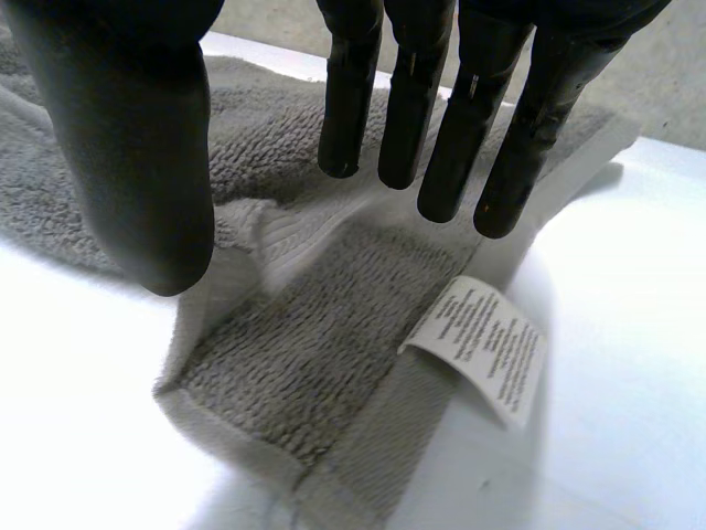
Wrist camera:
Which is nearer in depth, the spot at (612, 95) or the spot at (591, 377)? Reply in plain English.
That would be the spot at (591, 377).

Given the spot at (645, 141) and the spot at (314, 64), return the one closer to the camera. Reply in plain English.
The spot at (645, 141) is the nearer one.

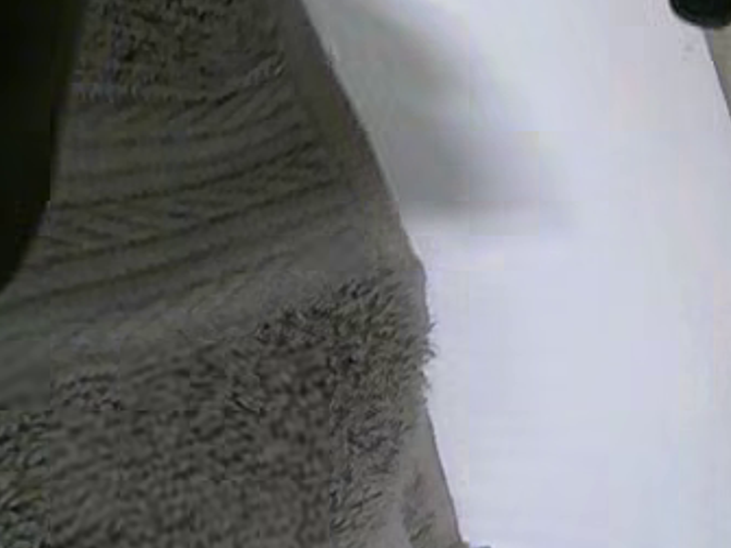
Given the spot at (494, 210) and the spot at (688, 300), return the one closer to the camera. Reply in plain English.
The spot at (494, 210) is the nearer one.

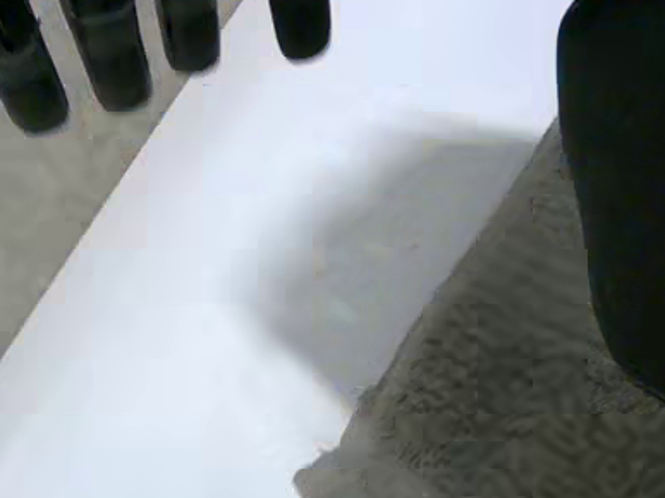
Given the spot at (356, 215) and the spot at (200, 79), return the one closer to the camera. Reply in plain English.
The spot at (356, 215) is the nearer one.

